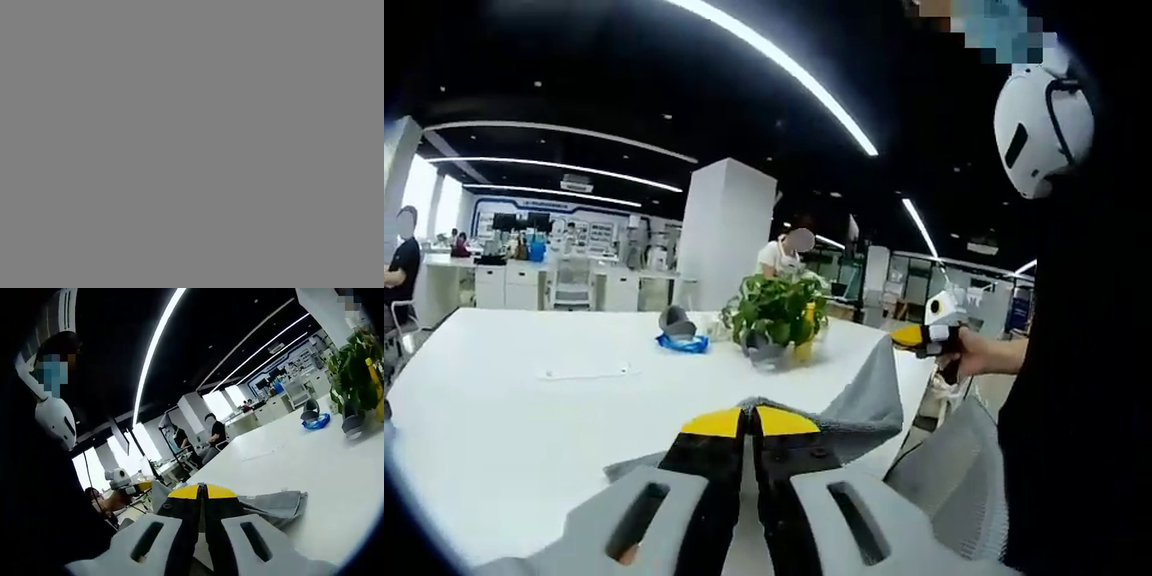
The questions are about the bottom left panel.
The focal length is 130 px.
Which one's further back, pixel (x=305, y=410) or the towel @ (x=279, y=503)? pixel (x=305, y=410)
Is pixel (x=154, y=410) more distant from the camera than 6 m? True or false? false
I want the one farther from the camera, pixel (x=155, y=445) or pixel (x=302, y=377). pixel (x=155, y=445)
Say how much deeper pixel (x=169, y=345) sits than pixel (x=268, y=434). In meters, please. approximately 1.34 m
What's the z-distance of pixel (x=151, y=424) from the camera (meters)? approximately 4.82 m
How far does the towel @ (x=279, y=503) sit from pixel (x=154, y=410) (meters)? approximately 4.91 m
